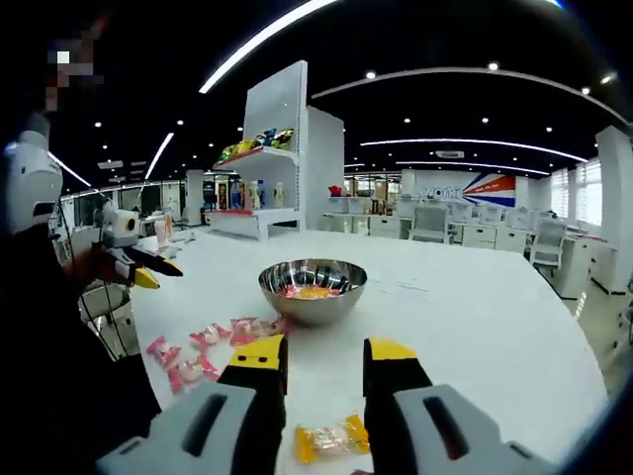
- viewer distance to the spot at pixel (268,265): 712 millimetres
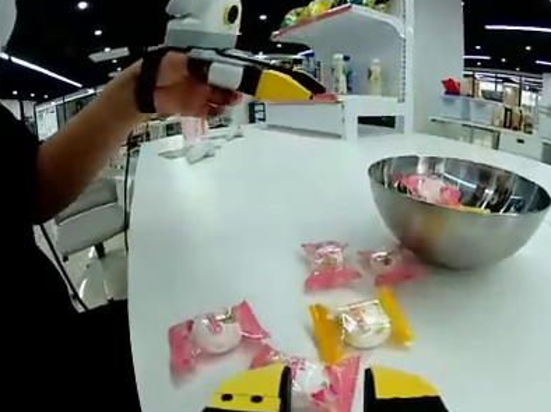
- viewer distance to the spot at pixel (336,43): 1340 millimetres
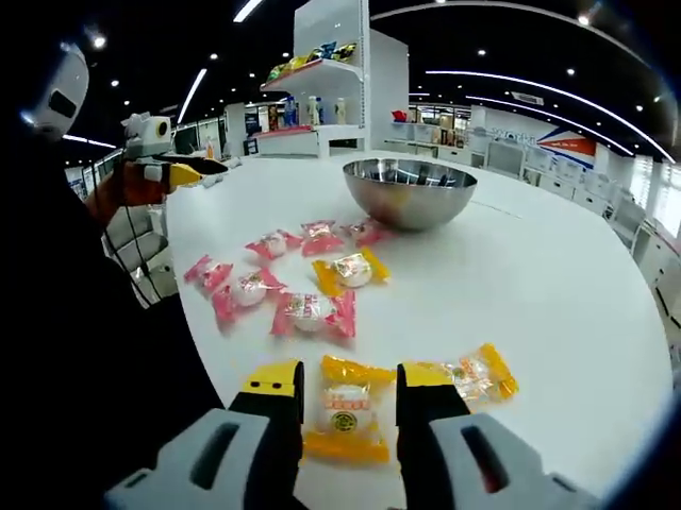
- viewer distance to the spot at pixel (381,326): 183 millimetres
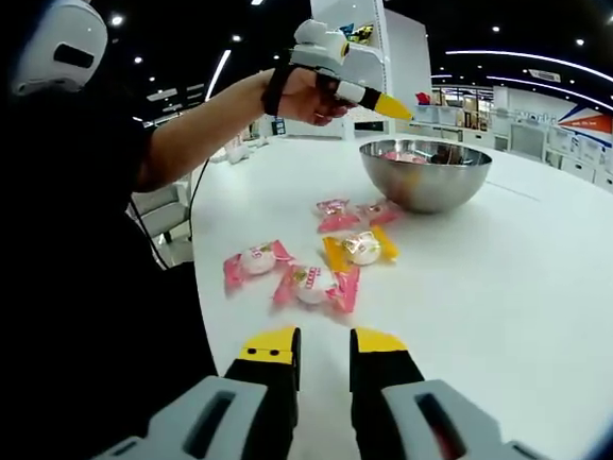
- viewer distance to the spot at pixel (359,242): 218 millimetres
